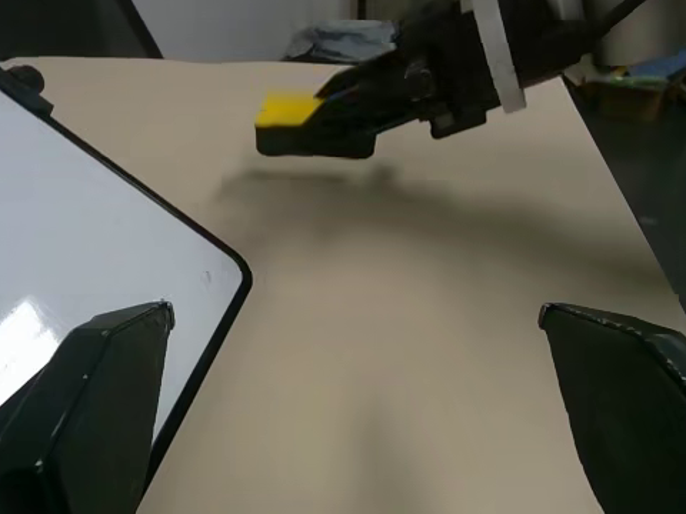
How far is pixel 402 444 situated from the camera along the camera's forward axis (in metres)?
0.190

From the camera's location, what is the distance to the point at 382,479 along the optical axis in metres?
0.178

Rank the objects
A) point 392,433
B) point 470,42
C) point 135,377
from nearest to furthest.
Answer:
1. point 135,377
2. point 392,433
3. point 470,42

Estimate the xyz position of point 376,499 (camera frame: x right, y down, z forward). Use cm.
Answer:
(1.0, 7.5, 17.2)

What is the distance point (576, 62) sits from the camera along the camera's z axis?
256mm

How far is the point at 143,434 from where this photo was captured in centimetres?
8.2

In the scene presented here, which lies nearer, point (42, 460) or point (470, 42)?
point (42, 460)

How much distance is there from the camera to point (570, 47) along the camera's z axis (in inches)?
9.85

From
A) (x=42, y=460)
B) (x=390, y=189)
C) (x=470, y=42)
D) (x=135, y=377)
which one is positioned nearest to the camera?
(x=42, y=460)

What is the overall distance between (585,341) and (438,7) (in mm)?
207

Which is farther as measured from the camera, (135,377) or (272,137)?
(272,137)

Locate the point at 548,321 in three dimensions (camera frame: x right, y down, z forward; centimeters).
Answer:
(3.7, 1.2, 10.5)

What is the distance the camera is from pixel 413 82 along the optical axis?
261 mm

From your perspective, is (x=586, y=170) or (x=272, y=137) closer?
(x=272, y=137)

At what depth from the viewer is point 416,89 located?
0.862 feet

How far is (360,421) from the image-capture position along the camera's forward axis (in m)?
0.198

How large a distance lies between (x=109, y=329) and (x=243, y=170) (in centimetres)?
29.9

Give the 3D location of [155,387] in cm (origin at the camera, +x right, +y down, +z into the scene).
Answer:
(-3.1, 2.2, 9.1)

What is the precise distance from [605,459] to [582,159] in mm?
334

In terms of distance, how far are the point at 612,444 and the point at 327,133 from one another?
0.779 ft

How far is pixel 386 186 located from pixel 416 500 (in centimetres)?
21.2

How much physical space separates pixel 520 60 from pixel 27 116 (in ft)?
0.661

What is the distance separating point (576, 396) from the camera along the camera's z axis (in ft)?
0.302
